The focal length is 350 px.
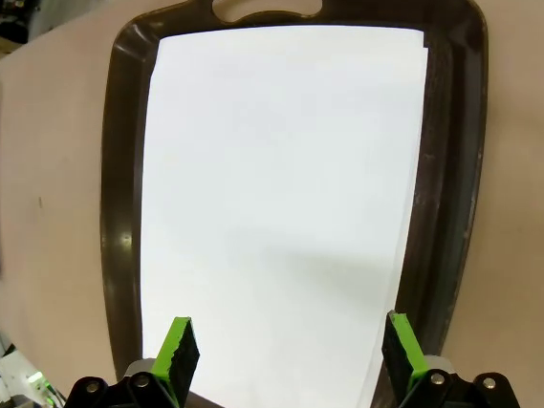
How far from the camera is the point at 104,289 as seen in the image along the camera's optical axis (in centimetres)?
30.0

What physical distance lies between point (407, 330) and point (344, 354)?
4.97 inches

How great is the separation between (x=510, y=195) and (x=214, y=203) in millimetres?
202

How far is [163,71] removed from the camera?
0.871 ft

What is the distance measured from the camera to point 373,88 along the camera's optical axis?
7.71 inches

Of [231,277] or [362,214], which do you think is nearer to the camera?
[362,214]

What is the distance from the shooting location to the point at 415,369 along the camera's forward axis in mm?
89

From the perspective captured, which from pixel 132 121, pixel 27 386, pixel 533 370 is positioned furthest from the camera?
pixel 27 386

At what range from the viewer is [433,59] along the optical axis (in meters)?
0.18

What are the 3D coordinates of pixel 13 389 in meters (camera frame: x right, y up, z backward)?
(-0.717, -0.492, -0.649)

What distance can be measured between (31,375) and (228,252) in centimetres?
87.9

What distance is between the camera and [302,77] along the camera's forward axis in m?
0.21

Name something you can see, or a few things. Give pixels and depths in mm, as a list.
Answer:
- top sheet (277, 199): 232 mm

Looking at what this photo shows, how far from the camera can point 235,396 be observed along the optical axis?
27.1 centimetres

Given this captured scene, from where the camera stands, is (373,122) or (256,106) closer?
(373,122)

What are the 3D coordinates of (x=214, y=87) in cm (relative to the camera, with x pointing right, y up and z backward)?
(-4.3, 8.7, -24.6)

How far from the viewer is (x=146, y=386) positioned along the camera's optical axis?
3.41 inches

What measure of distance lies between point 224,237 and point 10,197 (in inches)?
17.64
